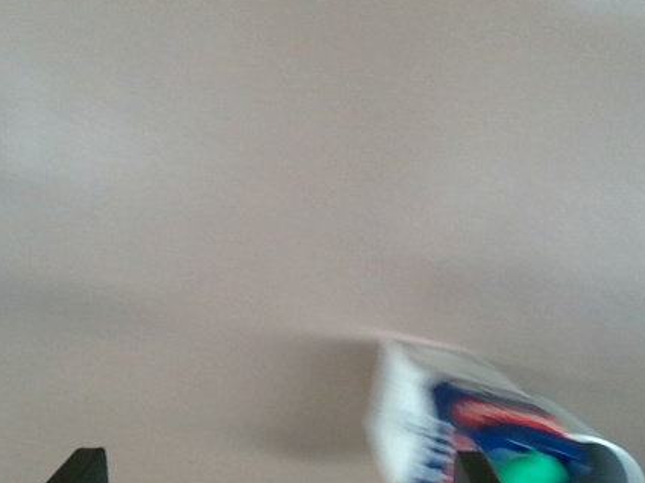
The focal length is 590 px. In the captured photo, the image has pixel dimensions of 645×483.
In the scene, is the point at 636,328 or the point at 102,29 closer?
the point at 102,29

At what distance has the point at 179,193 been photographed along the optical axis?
43.6cm

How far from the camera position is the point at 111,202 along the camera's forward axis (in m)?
0.43

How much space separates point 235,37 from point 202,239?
0.489 feet

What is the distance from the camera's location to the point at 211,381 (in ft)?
1.46

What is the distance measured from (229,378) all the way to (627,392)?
31.2cm

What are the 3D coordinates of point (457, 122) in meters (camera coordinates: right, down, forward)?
(0.100, -0.088, 0.441)

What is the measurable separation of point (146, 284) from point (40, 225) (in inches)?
3.52

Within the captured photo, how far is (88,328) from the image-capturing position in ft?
1.44

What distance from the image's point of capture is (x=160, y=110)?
43.2cm

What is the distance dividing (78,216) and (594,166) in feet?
1.28

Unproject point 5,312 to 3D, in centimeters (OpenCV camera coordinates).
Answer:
(-23.9, 5.3, 43.7)

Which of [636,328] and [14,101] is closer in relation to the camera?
[14,101]

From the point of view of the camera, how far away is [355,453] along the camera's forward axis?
0.45 meters

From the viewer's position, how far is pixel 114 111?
43.1 centimetres

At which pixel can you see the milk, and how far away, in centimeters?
(434, 427), 32.4 centimeters

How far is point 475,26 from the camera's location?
1.435ft
